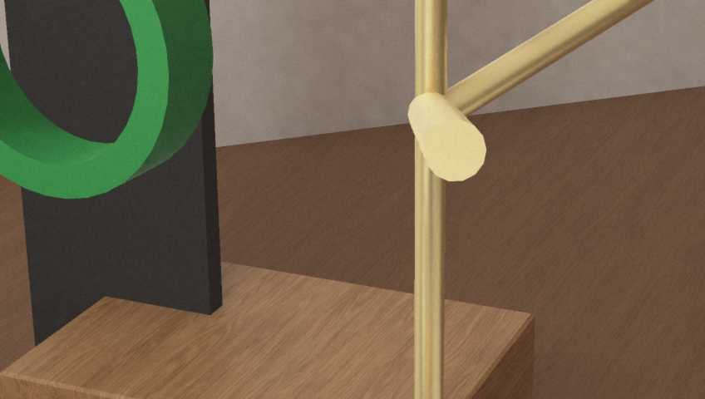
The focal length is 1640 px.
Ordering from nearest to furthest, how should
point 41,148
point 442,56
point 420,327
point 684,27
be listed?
point 442,56 → point 420,327 → point 41,148 → point 684,27

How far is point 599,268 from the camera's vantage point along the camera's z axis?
2.797 meters

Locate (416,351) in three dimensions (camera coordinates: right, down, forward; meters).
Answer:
(0.018, 0.043, 0.468)

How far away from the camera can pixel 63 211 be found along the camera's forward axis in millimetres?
2076

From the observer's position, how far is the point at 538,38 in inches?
17.88

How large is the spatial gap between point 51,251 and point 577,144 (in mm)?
1559

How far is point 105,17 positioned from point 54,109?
0.151 metres

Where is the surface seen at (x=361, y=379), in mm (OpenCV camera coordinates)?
(10, 206, 1872)

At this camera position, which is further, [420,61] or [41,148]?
[41,148]

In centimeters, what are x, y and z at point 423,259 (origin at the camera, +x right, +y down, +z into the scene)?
(2.0, 1.7, 45.7)

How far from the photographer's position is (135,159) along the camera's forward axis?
50.6 centimetres

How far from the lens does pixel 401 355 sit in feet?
6.325

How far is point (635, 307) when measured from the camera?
8.688 feet

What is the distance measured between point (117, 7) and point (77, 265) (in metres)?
0.357

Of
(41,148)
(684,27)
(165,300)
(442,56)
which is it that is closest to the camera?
(442,56)

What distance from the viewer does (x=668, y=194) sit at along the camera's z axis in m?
3.122

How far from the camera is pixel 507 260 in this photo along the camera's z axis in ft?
9.290

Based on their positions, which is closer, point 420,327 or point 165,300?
point 420,327

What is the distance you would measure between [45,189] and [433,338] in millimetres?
144

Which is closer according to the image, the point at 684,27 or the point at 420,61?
the point at 420,61

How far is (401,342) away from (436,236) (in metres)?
1.516

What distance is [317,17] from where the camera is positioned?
3.384 meters
